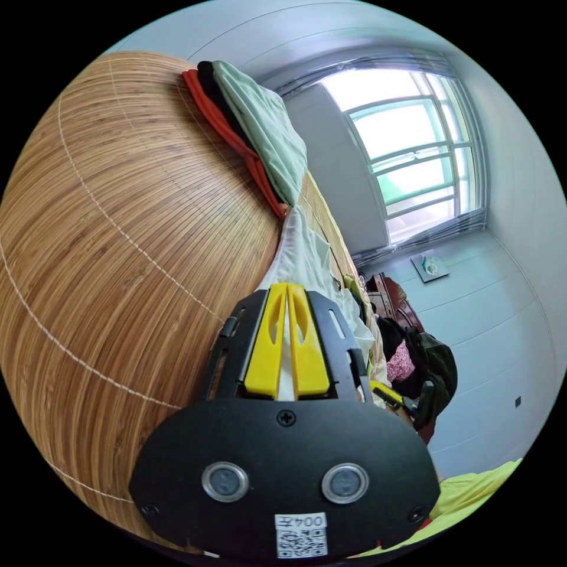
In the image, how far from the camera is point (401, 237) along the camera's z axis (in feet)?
7.708

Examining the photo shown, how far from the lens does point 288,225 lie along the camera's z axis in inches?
10.79

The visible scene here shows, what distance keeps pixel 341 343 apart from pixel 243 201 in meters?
0.210

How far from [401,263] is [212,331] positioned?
3.042 m

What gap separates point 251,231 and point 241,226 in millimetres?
18

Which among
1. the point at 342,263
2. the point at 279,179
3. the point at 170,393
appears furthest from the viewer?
the point at 342,263

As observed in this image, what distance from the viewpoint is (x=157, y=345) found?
7.6 centimetres

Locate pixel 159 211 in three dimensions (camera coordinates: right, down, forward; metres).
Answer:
(-0.095, -0.058, 0.095)

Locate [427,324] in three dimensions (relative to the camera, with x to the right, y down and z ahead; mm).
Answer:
(1835, 453, 1682)

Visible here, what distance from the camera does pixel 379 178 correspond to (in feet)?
5.813

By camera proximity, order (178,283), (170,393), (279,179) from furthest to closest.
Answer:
1. (279,179)
2. (178,283)
3. (170,393)

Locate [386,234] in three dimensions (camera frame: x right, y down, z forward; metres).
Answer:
(1.591, -0.879, 2.288)

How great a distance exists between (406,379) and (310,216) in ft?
3.048

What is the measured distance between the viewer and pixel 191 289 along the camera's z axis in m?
0.109

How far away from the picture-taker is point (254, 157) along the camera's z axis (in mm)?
228

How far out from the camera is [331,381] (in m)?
0.063

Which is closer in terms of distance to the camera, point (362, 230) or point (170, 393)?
point (170, 393)

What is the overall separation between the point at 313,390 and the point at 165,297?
9.9 centimetres

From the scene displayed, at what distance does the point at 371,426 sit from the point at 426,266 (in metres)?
2.986

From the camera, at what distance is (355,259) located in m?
2.627

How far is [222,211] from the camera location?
16.2cm

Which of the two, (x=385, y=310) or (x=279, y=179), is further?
(x=385, y=310)

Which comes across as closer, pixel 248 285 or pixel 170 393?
pixel 170 393
